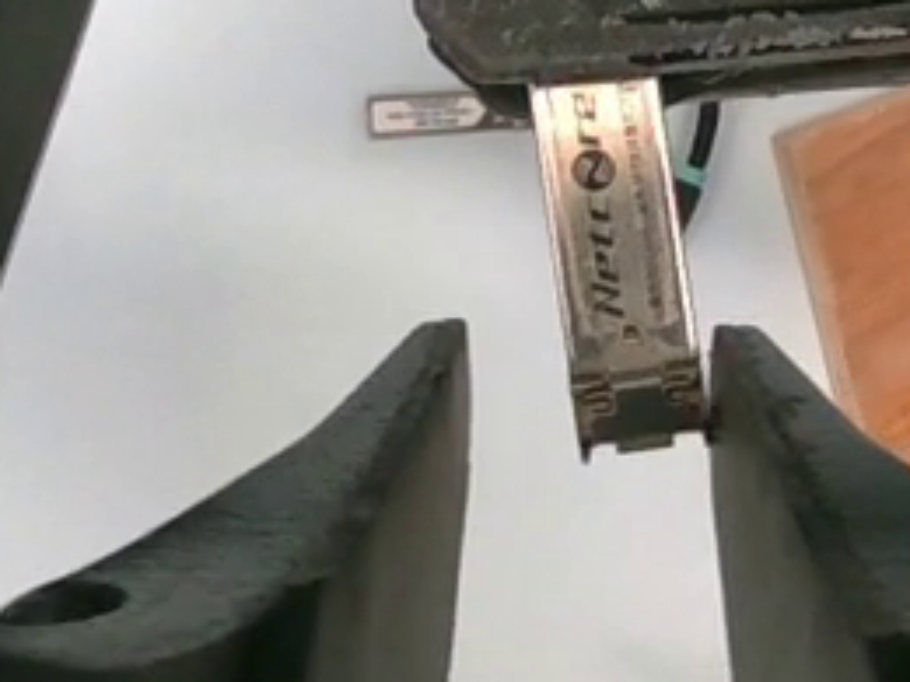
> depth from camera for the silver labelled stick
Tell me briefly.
Maybe 14.7cm.
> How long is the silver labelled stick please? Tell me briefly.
around 3.9cm
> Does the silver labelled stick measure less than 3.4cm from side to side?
yes
